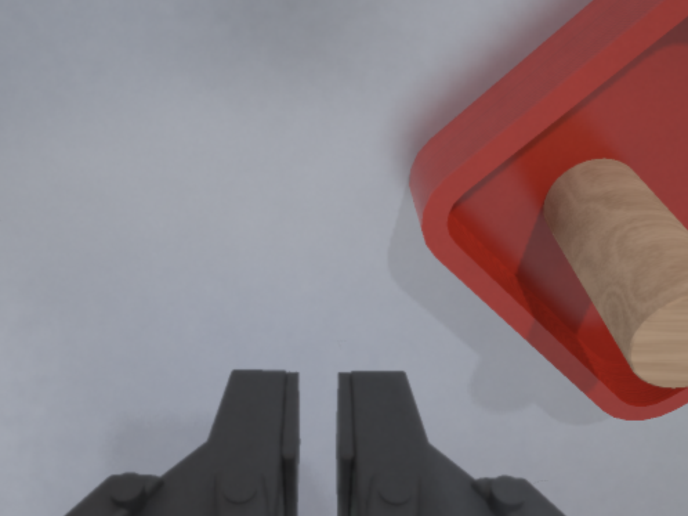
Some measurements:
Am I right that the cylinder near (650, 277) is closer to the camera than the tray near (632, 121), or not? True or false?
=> True
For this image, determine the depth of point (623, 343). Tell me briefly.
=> 17.3 cm from the camera.
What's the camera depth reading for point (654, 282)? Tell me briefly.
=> About 16.9 cm.
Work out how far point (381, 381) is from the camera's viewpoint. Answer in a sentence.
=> Point (381, 381) sits about 10.9 cm away.
